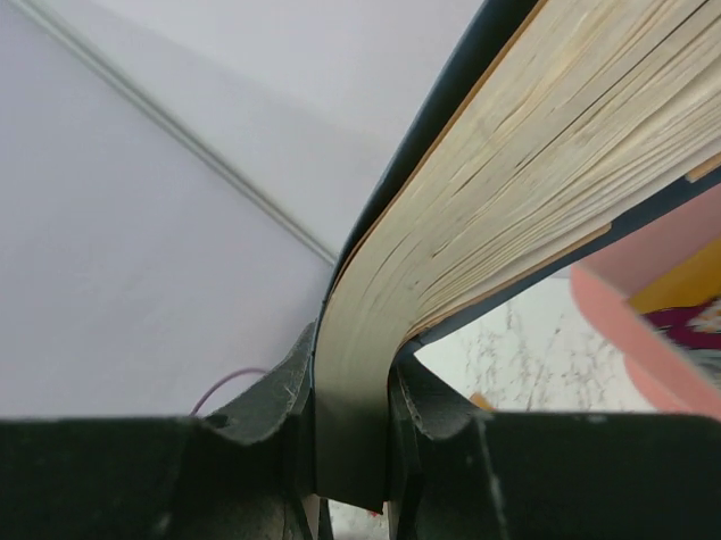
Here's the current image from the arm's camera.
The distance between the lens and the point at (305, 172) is 816 millimetres.
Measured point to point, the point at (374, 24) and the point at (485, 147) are 433 millimetres apart.
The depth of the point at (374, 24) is 449 millimetres.
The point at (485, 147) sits 80 millimetres from the camera.
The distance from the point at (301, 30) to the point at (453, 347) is 522 millimetres.
